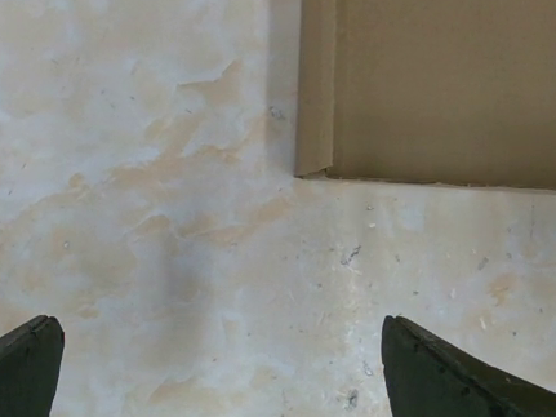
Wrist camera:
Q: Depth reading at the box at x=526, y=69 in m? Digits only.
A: 0.246
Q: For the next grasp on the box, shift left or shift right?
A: right
